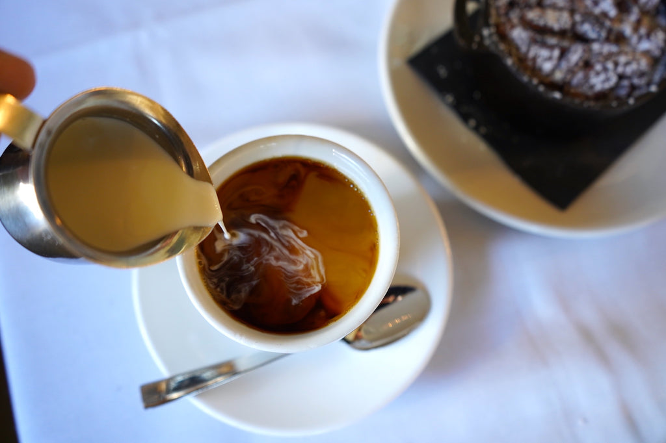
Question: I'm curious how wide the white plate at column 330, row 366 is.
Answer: The width of the white plate at column 330, row 366 is 14.0 cm.

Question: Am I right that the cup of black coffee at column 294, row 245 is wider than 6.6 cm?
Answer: yes

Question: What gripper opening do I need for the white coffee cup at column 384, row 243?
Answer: The true width of the white coffee cup at column 384, row 243 is 8.9 cm.

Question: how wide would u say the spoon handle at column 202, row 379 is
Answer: The real width of the spoon handle at column 202, row 379 is roughly 1.0 cm.

